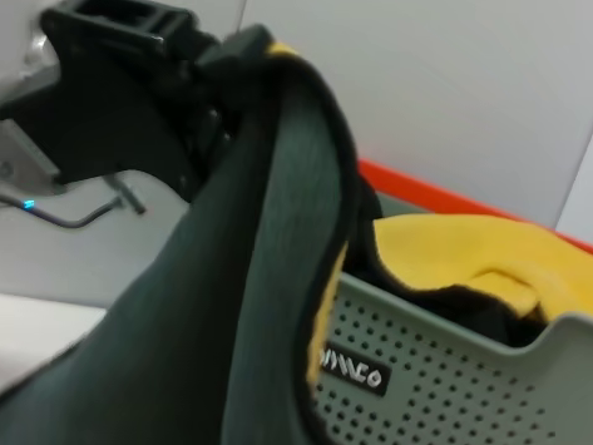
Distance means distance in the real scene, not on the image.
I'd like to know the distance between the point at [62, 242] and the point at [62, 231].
1.0 cm
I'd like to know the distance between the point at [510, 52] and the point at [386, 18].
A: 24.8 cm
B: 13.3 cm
B
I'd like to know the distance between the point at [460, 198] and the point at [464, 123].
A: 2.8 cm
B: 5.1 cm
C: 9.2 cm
C
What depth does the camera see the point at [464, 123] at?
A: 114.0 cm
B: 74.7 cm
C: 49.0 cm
B
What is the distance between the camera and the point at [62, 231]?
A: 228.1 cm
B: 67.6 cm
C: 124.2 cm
B
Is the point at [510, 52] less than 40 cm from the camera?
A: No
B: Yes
A
